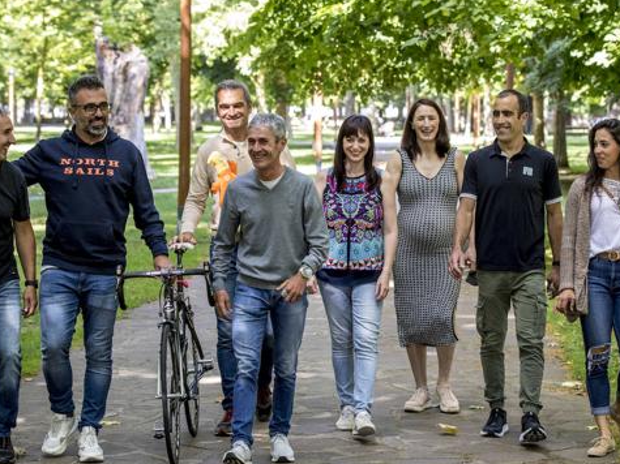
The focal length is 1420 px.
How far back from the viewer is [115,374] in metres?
10.2

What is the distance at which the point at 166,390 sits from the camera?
7.00 metres

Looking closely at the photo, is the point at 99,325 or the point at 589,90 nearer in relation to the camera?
the point at 99,325

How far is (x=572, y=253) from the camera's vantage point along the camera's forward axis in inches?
295

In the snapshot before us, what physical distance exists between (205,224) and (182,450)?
19.5 m

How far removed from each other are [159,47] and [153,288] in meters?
28.4

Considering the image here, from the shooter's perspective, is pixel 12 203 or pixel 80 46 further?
pixel 80 46

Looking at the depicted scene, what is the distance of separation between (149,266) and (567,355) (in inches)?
330

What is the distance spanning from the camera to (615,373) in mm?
10003

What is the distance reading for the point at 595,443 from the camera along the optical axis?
7527 millimetres

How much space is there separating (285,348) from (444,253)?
161 centimetres

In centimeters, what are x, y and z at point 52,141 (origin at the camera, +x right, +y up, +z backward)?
(-134, 47, -738)

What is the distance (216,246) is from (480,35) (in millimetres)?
11246

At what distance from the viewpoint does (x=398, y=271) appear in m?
8.72

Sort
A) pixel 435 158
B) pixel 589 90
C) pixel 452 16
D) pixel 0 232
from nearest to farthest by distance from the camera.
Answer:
pixel 0 232 → pixel 435 158 → pixel 452 16 → pixel 589 90

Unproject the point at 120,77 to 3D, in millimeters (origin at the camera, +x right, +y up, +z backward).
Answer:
(-4674, 3820, -34953)

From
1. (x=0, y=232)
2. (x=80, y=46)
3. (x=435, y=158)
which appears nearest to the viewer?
(x=0, y=232)

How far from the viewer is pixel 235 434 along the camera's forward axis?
7.06 meters

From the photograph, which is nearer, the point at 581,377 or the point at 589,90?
the point at 581,377

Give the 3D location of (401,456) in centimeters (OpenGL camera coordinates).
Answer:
(48, -118, -745)

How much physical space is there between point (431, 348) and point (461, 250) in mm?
3216

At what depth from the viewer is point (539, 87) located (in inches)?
1396

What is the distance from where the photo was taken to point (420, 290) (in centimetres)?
867
